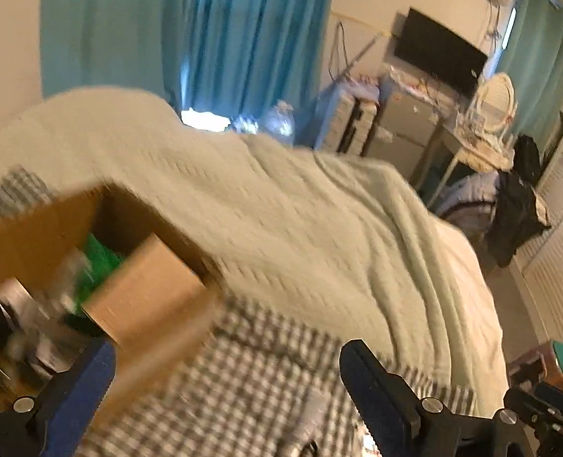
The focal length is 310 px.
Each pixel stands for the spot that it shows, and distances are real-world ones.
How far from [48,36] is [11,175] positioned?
26.36 inches

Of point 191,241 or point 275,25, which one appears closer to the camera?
point 191,241

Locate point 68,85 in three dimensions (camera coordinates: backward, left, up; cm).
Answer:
(-86.2, 76.3, 57.1)

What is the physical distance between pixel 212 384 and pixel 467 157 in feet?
7.161

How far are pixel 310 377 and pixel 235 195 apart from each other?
0.373m

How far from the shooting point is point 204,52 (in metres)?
2.008

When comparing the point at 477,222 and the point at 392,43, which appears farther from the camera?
the point at 392,43

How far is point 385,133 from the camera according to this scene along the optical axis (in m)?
1.900

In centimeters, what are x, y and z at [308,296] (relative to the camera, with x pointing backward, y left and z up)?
(-45.0, -4.2, -10.0)

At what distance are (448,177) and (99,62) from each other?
2182mm

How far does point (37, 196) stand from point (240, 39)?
2070 mm

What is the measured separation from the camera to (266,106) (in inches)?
88.71

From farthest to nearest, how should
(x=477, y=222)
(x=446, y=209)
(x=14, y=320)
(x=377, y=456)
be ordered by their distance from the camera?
(x=446, y=209), (x=477, y=222), (x=377, y=456), (x=14, y=320)

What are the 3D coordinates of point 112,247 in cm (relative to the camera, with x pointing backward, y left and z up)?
(-40.1, 24.5, -2.4)

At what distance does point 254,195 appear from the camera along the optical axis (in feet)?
2.049

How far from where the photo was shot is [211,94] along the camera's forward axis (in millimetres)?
2270

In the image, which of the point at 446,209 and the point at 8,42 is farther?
the point at 446,209

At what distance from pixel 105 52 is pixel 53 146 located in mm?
798

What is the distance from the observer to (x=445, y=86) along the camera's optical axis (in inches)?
76.10

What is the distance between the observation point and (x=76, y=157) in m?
0.528

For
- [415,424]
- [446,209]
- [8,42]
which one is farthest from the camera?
[446,209]

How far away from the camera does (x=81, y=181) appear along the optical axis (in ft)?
1.613

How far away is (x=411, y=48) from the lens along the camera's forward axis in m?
1.802
